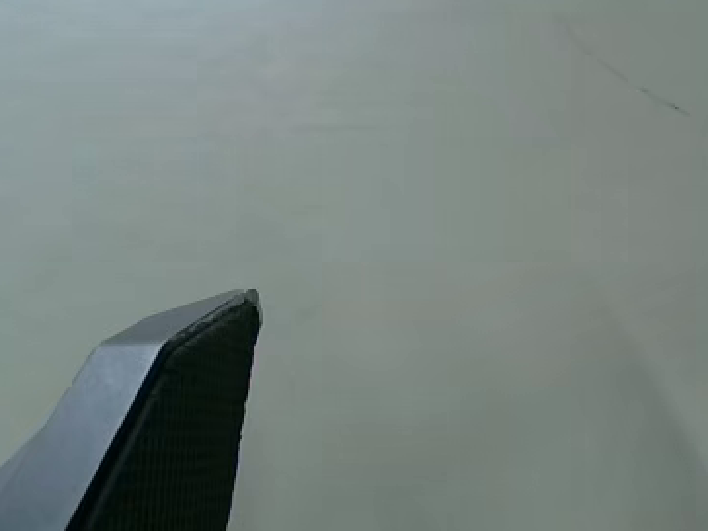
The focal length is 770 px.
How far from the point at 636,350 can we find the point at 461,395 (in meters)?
0.03

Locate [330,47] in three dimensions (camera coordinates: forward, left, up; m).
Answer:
(0.191, 0.006, 0.054)

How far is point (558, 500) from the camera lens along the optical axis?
12.5cm

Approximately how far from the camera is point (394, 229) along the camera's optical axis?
0.16 metres

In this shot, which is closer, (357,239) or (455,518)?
(455,518)

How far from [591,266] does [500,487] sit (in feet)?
0.16

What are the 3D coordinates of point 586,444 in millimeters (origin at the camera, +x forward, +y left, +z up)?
(130, -40, -31)

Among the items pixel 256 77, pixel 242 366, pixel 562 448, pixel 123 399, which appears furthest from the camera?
pixel 256 77

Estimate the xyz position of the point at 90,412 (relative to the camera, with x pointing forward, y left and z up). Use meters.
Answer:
(0.070, 0.023, -0.013)

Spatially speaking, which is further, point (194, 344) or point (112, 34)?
point (112, 34)

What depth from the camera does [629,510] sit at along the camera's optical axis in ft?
0.41

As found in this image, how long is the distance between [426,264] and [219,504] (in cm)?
7.6

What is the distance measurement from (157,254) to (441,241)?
5.7 cm

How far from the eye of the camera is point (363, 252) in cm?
15.5

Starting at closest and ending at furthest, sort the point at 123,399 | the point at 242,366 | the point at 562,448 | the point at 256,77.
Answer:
the point at 123,399 < the point at 242,366 < the point at 562,448 < the point at 256,77

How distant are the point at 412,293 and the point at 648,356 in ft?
0.15

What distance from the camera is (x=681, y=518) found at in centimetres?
12.3

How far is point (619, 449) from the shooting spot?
0.13 meters

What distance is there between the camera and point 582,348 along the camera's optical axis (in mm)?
140

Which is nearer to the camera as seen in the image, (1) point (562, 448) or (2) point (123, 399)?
(2) point (123, 399)

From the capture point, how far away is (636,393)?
0.13 meters

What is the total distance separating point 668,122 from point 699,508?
0.09m

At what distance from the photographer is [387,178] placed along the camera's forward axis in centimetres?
16.7
